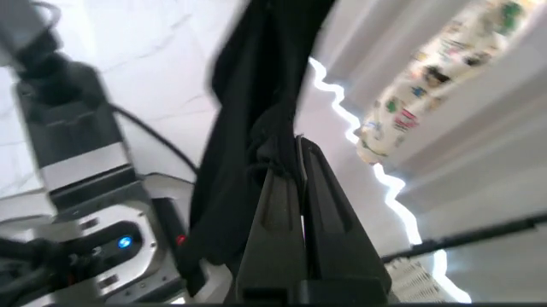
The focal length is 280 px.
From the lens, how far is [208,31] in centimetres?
148.4

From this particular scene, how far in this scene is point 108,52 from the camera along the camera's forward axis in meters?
1.25

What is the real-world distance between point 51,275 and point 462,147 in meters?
1.25

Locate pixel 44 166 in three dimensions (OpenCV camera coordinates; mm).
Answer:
(-414, 28, 494)

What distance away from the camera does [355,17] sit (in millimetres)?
1300

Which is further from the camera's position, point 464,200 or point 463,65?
point 464,200

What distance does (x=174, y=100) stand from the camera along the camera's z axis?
123.3 cm

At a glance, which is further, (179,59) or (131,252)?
(179,59)

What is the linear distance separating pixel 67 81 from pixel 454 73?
68.3 cm

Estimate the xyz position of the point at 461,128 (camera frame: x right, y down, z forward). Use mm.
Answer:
(721, -88, 1033)

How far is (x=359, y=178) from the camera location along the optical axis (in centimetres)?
133.2

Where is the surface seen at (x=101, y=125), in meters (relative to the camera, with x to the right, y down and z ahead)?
(-0.343, -0.052, 0.550)

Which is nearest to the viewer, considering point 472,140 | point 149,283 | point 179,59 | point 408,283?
point 149,283

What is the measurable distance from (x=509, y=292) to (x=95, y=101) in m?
1.47

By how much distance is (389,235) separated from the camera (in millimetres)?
1235

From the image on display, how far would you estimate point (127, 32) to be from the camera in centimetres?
133.0

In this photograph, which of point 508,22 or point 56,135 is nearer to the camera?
point 508,22

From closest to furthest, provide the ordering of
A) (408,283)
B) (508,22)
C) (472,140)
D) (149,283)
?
(508,22)
(149,283)
(408,283)
(472,140)

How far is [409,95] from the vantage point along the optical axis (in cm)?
50.9

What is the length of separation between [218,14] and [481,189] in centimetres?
153.2

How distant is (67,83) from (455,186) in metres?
1.28

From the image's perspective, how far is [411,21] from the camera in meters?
1.11

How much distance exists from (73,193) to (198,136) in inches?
27.98
